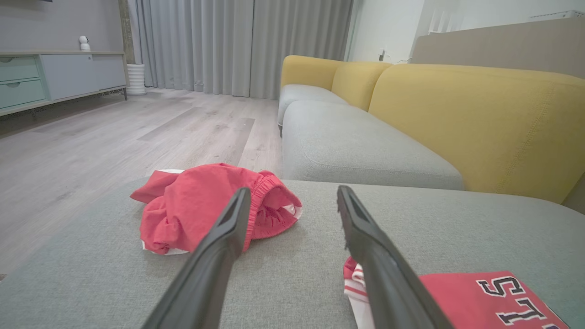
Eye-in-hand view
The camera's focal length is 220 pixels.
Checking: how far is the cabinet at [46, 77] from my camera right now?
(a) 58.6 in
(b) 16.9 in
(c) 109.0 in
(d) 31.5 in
a
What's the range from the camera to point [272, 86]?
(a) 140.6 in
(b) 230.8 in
a
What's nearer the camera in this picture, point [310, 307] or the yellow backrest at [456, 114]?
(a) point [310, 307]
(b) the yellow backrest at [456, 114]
a
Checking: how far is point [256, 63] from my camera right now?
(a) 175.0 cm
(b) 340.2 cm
b
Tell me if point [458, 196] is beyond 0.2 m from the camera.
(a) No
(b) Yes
b
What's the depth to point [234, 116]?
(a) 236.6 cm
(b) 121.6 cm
a
